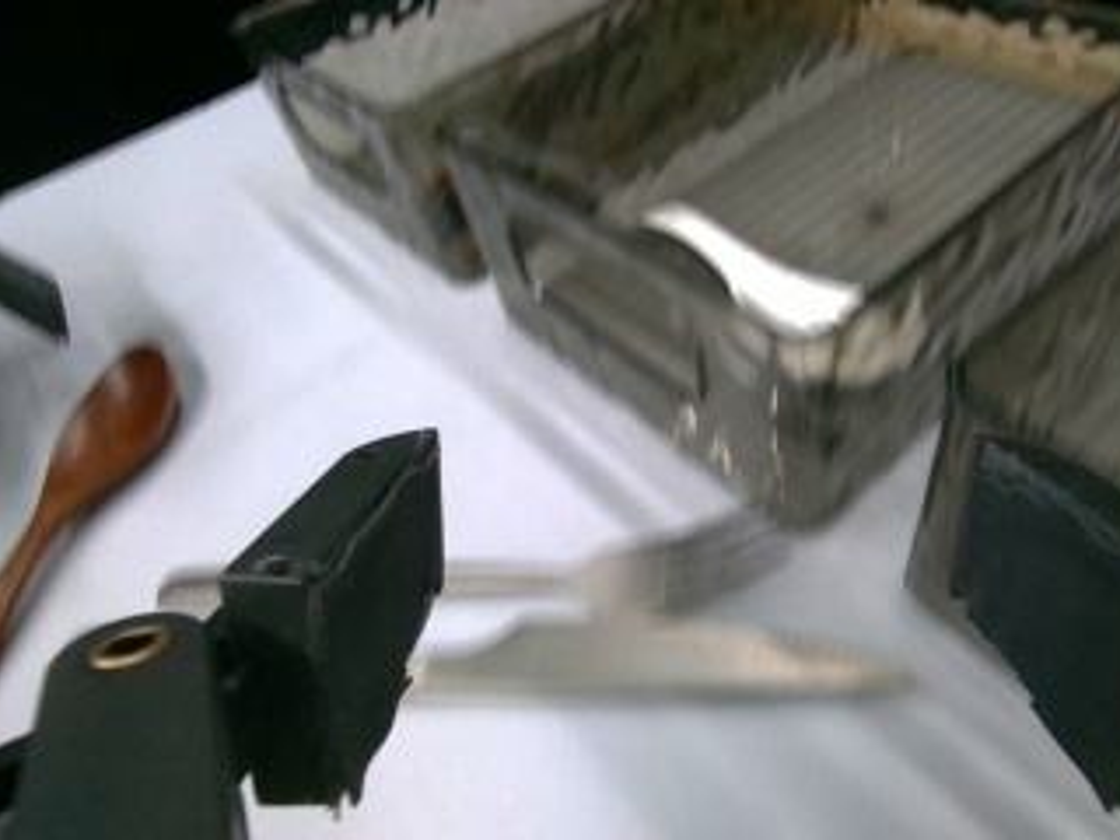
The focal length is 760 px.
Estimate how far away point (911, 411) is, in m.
0.20
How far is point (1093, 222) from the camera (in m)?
0.22
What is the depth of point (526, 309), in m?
0.26
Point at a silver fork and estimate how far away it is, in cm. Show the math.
Pixel: (656, 575)
Opposite edges: (496, 598), (789, 547)
Span in the image = √((789 - 496)² + (598 - 547)²) = 297 px
Physical span ≈ 8.1 cm
Distance from the camera = focal length · physical span / span in the image = 760 · 8.1 / 297 = 20.7 cm
